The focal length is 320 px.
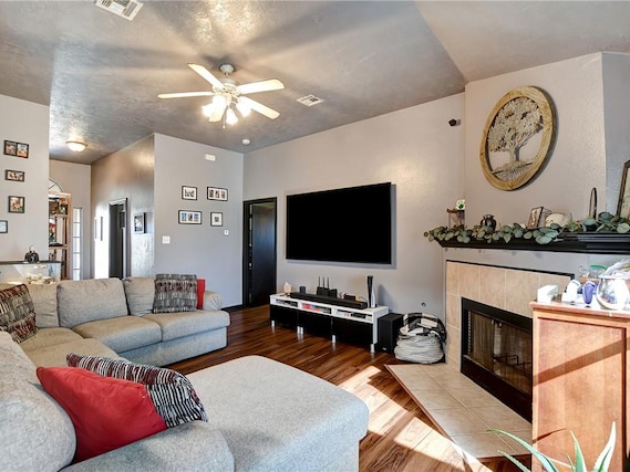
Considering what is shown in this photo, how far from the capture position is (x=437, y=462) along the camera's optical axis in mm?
1793

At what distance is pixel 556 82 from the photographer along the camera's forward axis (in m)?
2.42

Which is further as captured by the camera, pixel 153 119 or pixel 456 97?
pixel 153 119

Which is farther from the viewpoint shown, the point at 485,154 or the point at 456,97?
the point at 456,97

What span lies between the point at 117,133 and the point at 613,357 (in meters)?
5.62

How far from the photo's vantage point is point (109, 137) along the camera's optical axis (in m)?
4.78

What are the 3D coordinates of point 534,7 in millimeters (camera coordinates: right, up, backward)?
(1308, 1372, -1971)

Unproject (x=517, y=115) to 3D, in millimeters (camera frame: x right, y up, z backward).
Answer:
(1621, 970, -2639)

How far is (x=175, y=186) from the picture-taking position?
478 centimetres

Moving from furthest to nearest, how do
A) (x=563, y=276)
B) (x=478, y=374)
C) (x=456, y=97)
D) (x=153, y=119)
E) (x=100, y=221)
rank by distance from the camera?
(x=100, y=221), (x=153, y=119), (x=456, y=97), (x=478, y=374), (x=563, y=276)

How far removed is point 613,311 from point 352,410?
4.11ft

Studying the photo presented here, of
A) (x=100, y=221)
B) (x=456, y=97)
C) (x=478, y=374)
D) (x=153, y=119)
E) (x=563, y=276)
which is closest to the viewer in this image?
(x=563, y=276)

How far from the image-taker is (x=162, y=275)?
3444 millimetres

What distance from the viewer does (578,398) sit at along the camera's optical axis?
157 cm

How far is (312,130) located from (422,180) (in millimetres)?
1765

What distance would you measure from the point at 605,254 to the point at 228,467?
7.25 ft

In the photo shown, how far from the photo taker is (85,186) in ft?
21.5

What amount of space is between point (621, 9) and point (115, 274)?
7.10 m

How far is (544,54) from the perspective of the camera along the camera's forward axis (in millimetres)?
2378

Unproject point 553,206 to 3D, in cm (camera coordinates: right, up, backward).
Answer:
(173, 22, -240)

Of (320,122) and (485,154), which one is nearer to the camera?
(485,154)

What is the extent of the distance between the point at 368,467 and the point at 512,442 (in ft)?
3.04

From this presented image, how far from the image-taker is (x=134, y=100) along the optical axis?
11.3 ft
